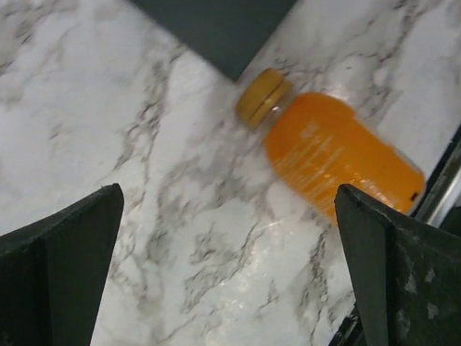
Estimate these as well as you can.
(1) If the marble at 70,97 were spun around to face directly away from the cap at 269,86, which side of the picture would it be facing, right or left?
Solution: Left.
(2) Suppose the camera faces due south. Is the orange bottle at 320,148 on the east or west side of the marble?
Solution: West.
(3) If the orange bottle at 320,148 must leave the photo by the nearest side, which way does it travel, left or right?
Solution: Right.
